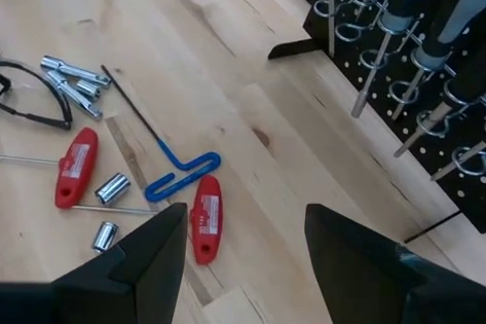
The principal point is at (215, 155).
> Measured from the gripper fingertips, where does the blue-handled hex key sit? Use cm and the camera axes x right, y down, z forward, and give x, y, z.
(-6.1, 1.2, 18.3)
